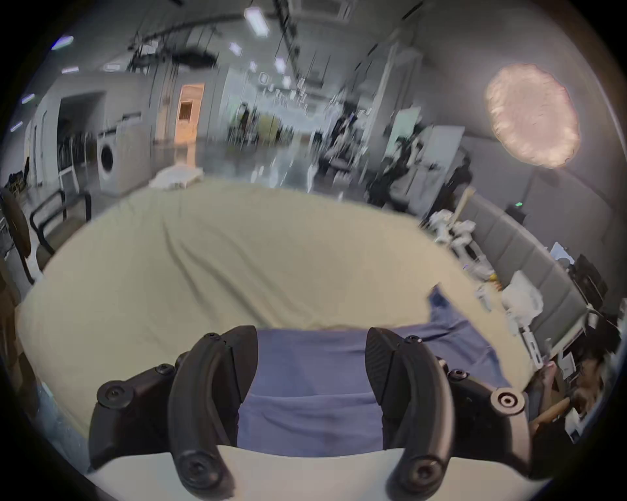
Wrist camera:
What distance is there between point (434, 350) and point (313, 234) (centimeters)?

About 48.9 cm.

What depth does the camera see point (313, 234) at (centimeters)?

About 61.1 cm.

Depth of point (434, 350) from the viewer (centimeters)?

About 32.5 cm.

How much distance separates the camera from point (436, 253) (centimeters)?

About 77.8 cm.

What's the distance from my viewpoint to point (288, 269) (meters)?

About 0.440 m.

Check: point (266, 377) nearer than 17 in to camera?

Yes.

